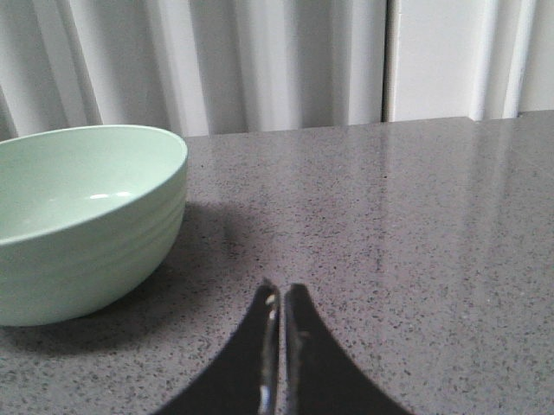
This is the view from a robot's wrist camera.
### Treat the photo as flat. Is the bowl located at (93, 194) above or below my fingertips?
above

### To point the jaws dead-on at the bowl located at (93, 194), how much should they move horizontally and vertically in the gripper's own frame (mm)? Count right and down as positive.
[-165, 61]

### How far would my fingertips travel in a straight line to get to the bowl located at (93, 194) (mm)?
317

